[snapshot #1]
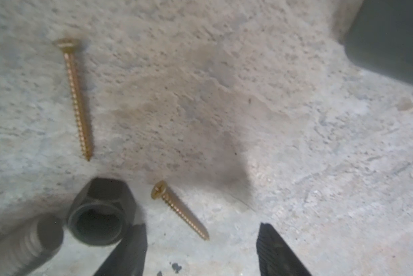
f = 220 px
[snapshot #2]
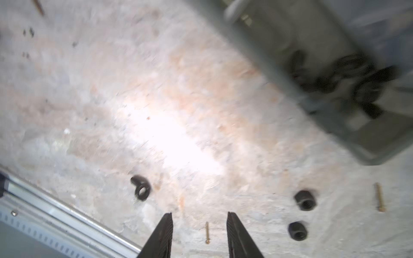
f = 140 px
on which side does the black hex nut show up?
Right.
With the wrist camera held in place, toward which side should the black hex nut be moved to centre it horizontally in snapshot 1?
Right.
